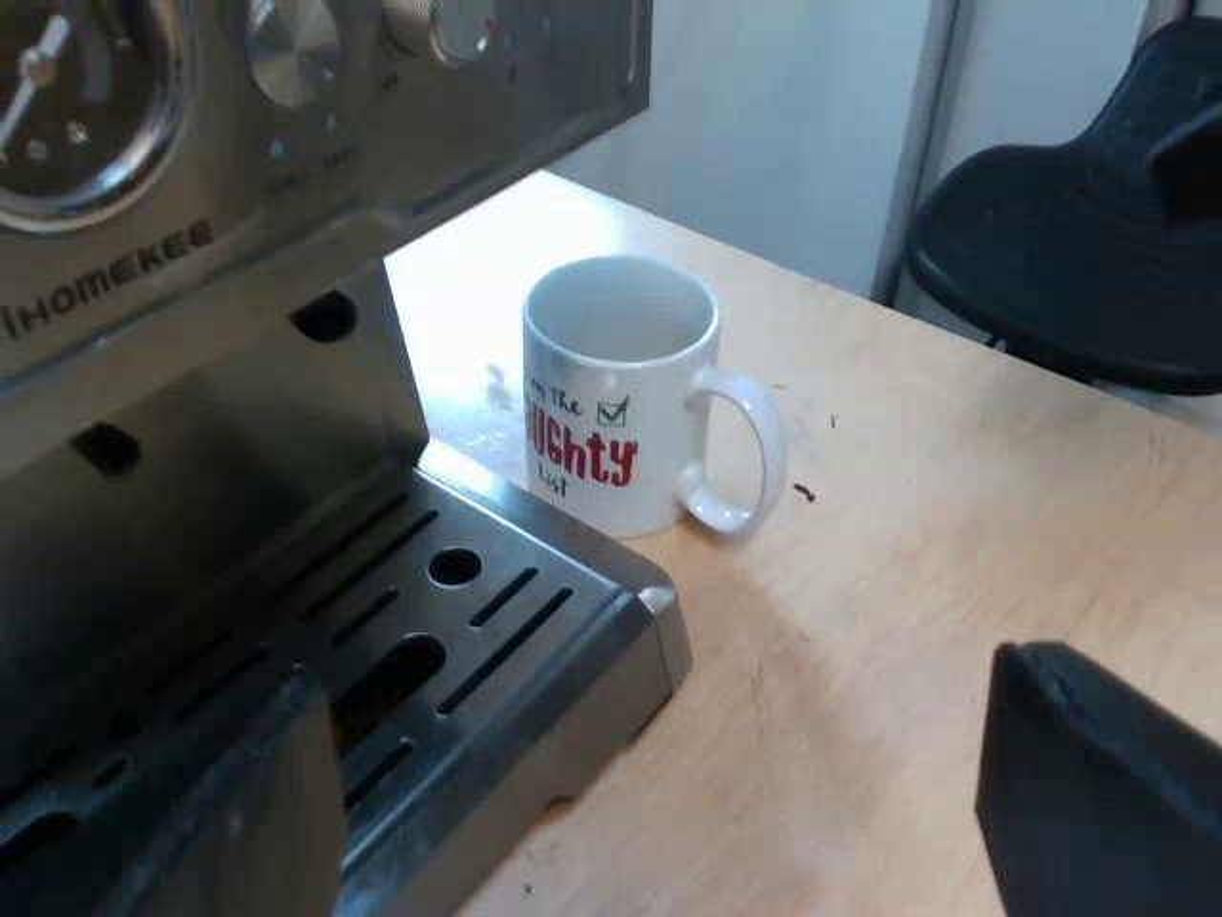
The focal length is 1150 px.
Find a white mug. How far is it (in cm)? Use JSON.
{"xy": [621, 383], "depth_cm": 44.0}
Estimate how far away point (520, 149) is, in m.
0.261
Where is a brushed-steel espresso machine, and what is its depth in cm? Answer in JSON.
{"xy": [312, 660], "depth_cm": 37.5}
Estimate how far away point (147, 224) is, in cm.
19.0
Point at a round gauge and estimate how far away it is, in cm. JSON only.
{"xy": [90, 67], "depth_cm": 17.3}
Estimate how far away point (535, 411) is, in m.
0.476
